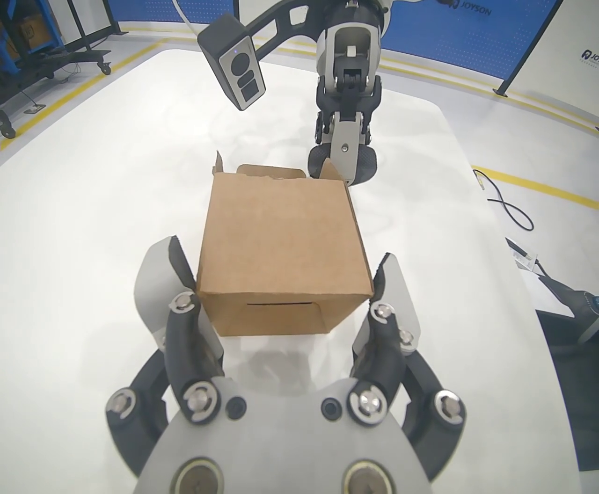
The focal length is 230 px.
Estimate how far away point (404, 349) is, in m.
0.079
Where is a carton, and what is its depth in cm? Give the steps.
Position in the image: (280, 234)
Edges: (201, 249), (364, 251)
Size in the image = sqrt((364 - 201)^2 + (251 - 249)^2) = 163 px
Real size ≈ 7.9 cm
Distance = focal length * real size / size in the image = 230 * 7.9 / 163 = 11.1 cm
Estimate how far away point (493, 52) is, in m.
2.001
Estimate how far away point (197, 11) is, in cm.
218.6
